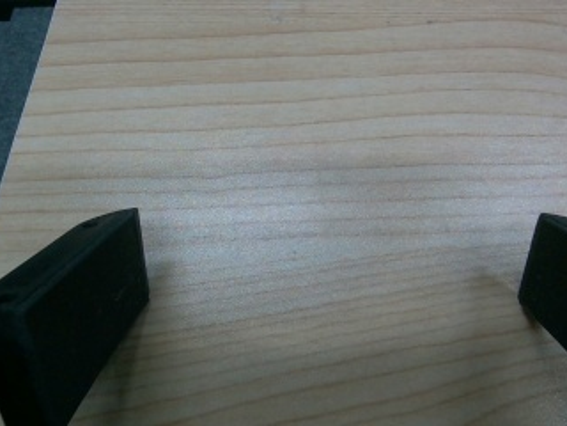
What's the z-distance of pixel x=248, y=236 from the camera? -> 10.4 centimeters
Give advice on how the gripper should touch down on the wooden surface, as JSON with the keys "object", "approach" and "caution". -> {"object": "wooden surface", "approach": "lower the gripper slowly and make light contact", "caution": "avoid dragging the fingertips, which could scratch the surface"}
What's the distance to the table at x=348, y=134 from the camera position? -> 11.7 centimeters
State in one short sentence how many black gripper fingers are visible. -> Two black gripper fingers are visible.
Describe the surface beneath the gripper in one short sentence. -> It is a flat, pale surface with a light wood grain pattern.
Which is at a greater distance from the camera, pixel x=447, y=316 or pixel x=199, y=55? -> pixel x=199, y=55
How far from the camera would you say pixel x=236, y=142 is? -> 11.7 centimeters
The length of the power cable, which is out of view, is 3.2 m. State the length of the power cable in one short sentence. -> The power cable is 3.2 m long.
